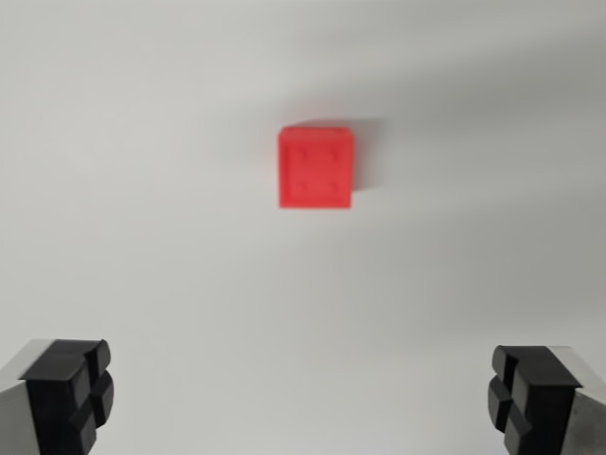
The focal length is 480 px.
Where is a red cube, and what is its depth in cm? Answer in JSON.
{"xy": [316, 155], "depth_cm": 34.4}
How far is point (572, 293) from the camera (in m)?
0.422
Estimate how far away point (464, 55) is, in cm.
36.8
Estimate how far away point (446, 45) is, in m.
0.366
